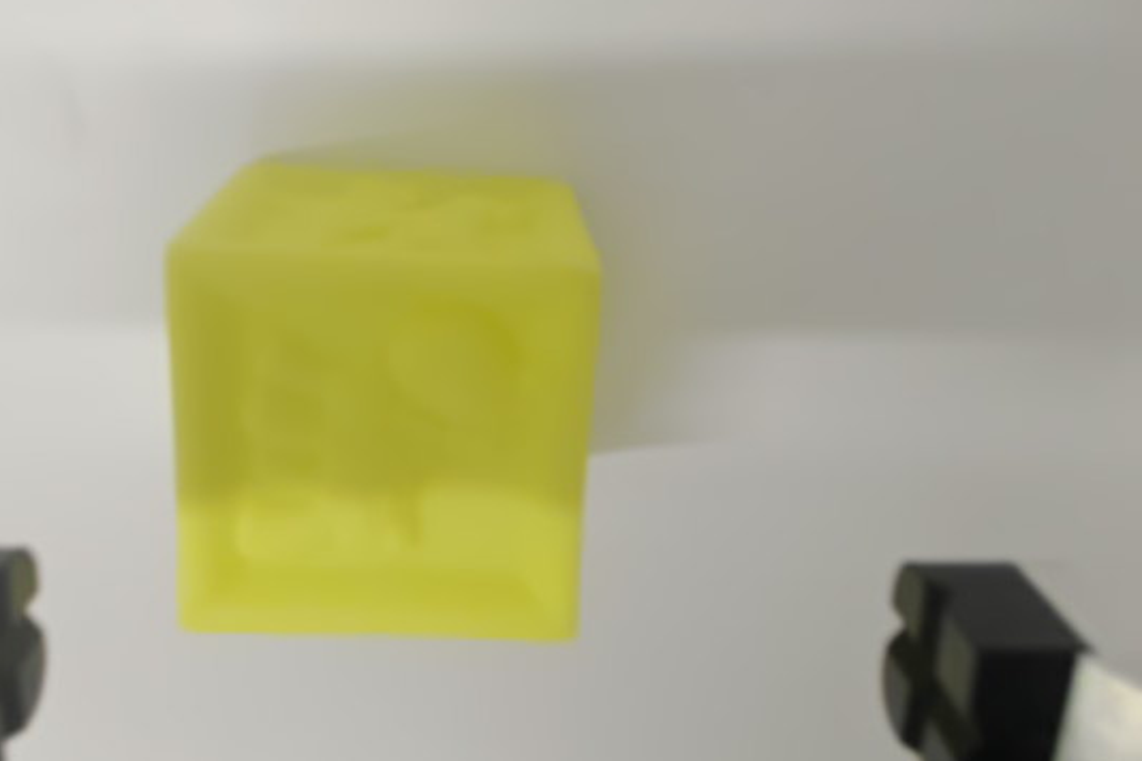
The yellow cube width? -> I'd say 0.054 m.
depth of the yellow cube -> It's roughly 0.139 m from the lens.
